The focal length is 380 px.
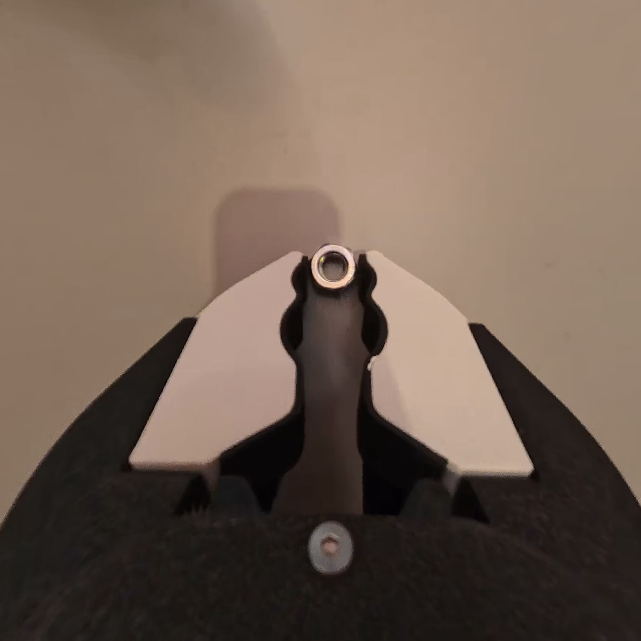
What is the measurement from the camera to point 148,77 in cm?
14.8

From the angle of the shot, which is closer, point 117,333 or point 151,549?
point 151,549

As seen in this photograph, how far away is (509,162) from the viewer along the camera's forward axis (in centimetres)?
14.1

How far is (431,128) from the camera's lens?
143 mm

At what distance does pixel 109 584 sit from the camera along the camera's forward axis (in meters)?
0.050

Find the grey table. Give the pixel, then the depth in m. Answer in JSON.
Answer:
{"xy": [518, 76], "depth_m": 0.140}

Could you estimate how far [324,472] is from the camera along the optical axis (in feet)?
0.484

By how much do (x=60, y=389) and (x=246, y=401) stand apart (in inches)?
4.50

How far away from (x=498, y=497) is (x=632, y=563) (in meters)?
0.017

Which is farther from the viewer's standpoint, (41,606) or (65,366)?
(65,366)

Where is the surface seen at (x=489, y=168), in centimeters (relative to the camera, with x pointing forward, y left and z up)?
(14.2, -6.7, 6.0)

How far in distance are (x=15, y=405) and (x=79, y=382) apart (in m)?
0.025

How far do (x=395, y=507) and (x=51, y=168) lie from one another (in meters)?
0.186

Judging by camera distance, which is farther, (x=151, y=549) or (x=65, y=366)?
(x=65, y=366)

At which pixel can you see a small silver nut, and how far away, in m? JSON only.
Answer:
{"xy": [332, 267], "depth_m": 0.145}

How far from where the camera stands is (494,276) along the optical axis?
143mm

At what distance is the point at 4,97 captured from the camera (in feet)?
0.495

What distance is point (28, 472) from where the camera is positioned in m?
0.153

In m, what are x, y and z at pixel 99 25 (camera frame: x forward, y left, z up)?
(0.148, 0.090, 0.121)
